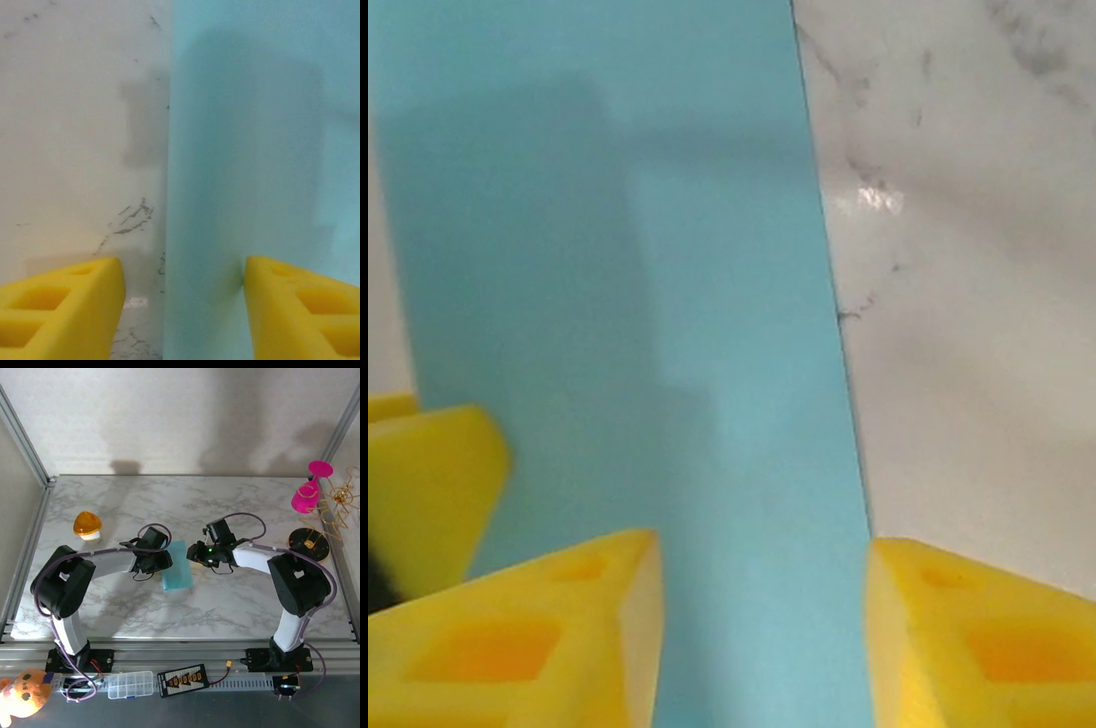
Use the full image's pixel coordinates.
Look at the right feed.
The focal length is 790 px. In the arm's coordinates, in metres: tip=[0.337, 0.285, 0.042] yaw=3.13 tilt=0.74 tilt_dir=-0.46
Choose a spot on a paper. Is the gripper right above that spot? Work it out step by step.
Paper: pixel (619, 243)
Going straight down, the gripper lands at: (894, 494)
Error right in the picture ≈ -0.057 m
Error up in the picture ≈ 0.033 m
Picture right, in the arm's axes = (cos(yaw), sin(yaw)) = (cos(3.13), sin(3.13)) = (-1.000, 0.012)
Picture up, in the arm's axes = (-sin(yaw), cos(yaw)) = (-0.012, -1.000)
Move = error right × picture right + error up × picture up = -0.057 × (-1.000, 0.012) + 0.033 × (-0.012, -1.000) = (0.057, -0.034) m
Goal = tip + move = (0.337, 0.285) + (0.057, -0.034) = (0.394, 0.251) m
Length of the move = √(0.057² + (-0.034)²) = 0.066 m
Lined up (within 0.02 m)? 0.066 ≥ 0.02, so no
